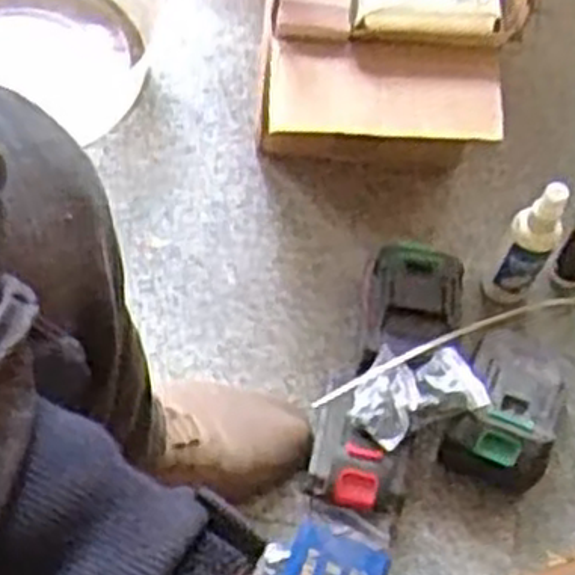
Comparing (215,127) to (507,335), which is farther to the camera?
(215,127)

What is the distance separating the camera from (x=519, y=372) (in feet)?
2.583

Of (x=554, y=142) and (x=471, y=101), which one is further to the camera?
(x=554, y=142)

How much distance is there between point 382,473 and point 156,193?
0.311 metres

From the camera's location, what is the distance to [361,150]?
2.969 feet

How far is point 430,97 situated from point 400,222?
0.147 meters

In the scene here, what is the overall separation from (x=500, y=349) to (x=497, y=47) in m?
0.217

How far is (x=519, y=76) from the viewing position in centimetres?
99.2

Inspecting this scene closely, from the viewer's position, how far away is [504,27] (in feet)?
2.595

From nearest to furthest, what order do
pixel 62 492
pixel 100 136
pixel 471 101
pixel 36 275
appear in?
pixel 62 492
pixel 36 275
pixel 471 101
pixel 100 136

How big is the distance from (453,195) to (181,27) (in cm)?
28.8

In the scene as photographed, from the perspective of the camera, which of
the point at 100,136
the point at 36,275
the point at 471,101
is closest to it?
the point at 36,275

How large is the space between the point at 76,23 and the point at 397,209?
13.05 inches

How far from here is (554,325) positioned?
2.830 ft

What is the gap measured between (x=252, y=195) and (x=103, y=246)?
55.5cm

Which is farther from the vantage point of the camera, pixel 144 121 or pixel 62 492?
pixel 144 121

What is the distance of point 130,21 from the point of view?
0.969 metres

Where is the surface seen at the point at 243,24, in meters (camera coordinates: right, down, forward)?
(-0.042, -0.239, 0.982)

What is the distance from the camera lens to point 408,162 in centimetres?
92.4

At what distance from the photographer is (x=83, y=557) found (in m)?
0.225

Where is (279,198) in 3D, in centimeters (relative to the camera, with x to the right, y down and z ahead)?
(-0.7, -7.5, 90.3)

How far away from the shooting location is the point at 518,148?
96.1cm

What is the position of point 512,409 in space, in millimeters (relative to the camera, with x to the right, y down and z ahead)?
(160, 89, 778)
